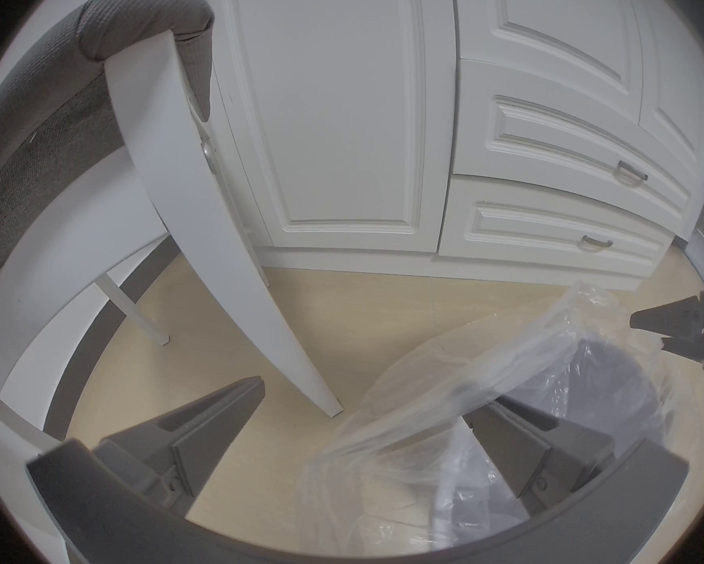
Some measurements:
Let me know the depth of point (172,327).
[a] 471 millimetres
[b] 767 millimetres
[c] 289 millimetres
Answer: [a]
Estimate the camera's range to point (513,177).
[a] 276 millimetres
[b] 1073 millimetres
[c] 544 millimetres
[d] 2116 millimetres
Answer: [a]
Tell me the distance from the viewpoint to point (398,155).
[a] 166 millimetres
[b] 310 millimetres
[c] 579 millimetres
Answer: [b]
